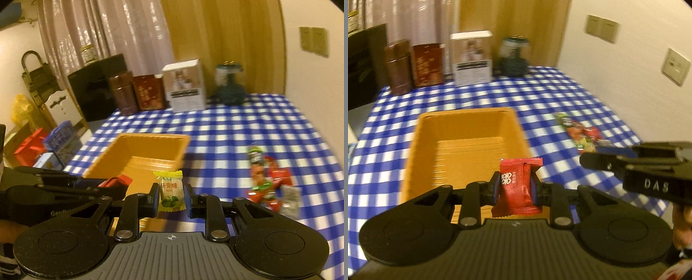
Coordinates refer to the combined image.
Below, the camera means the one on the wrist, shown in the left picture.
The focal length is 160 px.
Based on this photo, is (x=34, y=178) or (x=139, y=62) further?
(x=139, y=62)

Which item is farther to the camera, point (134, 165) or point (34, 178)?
point (134, 165)

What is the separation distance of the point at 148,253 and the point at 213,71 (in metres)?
0.706

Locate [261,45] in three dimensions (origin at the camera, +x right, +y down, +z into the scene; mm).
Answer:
(376, -432, 487)

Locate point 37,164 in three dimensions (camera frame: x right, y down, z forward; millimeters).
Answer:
(-800, 89, 710)

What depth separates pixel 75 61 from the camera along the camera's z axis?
4.781 feet

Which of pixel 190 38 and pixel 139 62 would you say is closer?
pixel 190 38

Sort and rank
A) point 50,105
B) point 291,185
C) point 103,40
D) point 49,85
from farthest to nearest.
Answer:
point 49,85 > point 103,40 > point 50,105 > point 291,185

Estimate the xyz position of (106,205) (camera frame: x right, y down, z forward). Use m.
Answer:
(-0.036, 0.031, 0.080)

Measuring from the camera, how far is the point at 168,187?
140mm

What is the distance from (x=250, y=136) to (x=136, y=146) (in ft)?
1.067

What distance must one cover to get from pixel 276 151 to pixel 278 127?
4.60 inches

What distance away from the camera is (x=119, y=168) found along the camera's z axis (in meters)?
0.424

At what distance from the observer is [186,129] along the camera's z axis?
521 millimetres

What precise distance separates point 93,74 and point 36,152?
68.0cm

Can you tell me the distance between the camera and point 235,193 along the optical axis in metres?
0.295

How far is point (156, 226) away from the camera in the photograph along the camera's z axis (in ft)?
0.911

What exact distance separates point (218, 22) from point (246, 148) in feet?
1.673

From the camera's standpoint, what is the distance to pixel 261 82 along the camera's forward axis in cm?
59.6

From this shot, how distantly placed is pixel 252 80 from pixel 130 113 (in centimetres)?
56.7

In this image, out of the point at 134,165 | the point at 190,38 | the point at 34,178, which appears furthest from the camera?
the point at 190,38

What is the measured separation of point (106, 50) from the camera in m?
1.334

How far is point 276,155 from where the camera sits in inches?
13.44
